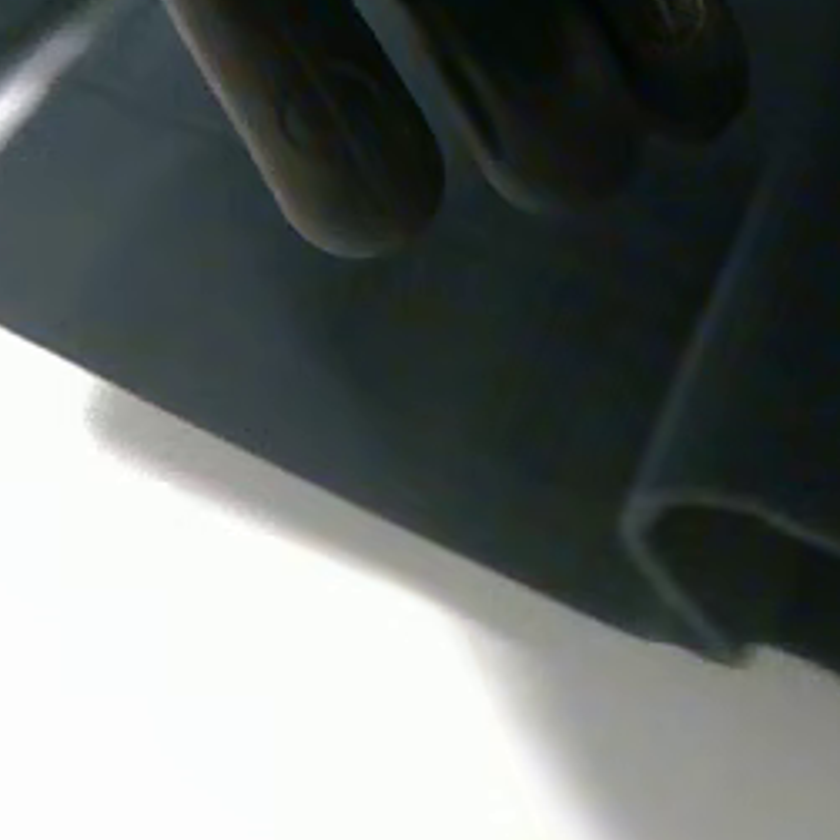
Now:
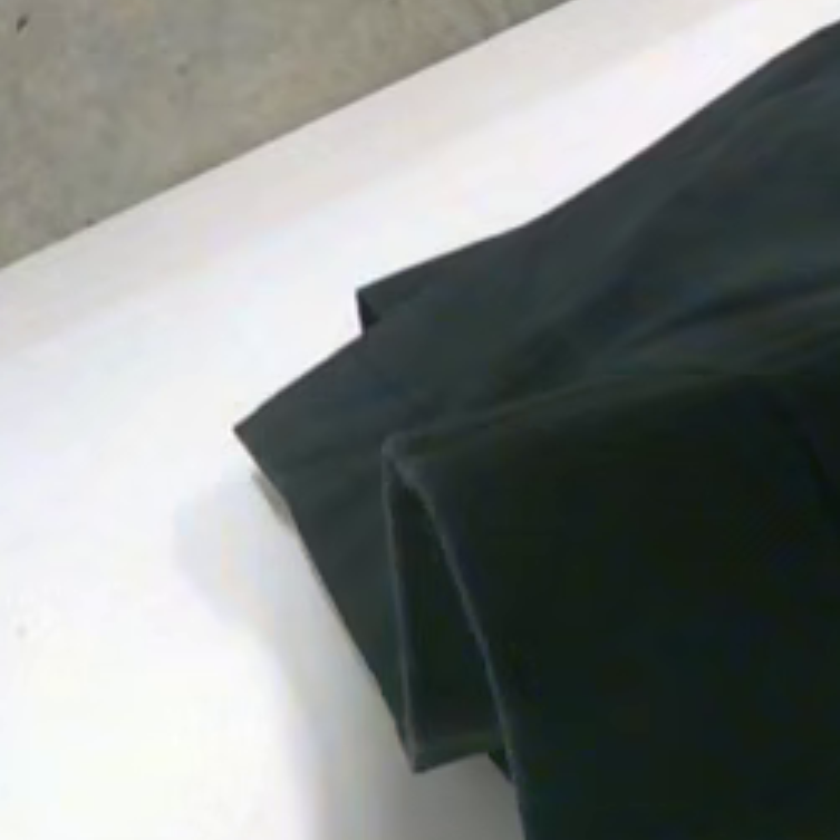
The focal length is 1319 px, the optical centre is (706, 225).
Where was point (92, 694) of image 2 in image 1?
out of view
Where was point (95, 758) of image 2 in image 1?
out of view
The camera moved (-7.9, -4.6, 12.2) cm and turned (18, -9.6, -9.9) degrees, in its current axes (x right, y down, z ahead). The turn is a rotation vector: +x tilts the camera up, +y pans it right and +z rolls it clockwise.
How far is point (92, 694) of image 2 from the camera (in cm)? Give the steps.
Match in image 1: out of view, so can't triangulate
Estimated depth ≈ 32.7 cm
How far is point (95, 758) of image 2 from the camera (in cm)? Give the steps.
Match in image 1: out of view, so can't triangulate
Estimated depth ≈ 30.9 cm
